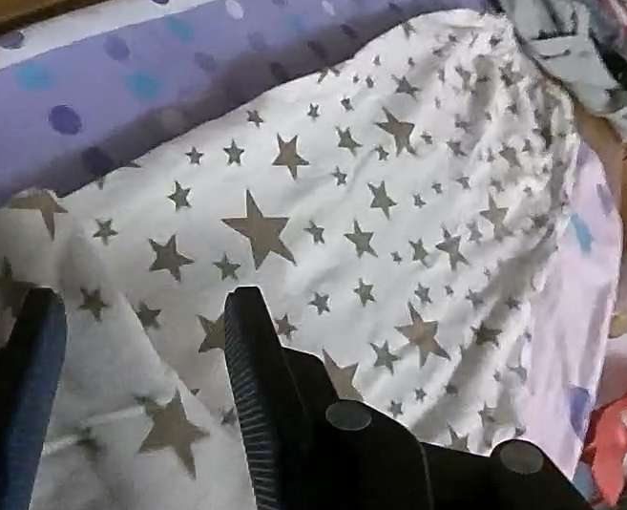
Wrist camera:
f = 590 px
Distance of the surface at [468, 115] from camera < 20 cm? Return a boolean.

False

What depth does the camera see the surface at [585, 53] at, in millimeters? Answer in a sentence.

The surface at [585, 53] has a depth from the camera of 652 mm.

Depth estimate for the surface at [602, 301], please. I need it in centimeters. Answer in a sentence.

The camera is separated from the surface at [602, 301] by 48.5 cm.

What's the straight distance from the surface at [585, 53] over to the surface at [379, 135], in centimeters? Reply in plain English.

Straight-line distance, the surface at [585, 53] to the surface at [379, 135]: 48.6 cm.

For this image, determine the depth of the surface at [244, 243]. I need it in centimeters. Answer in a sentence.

The surface at [244, 243] is at a depth of 23.5 cm.

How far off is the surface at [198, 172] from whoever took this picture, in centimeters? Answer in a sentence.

The distance from the camera to the surface at [198, 172] is 22.3 cm.

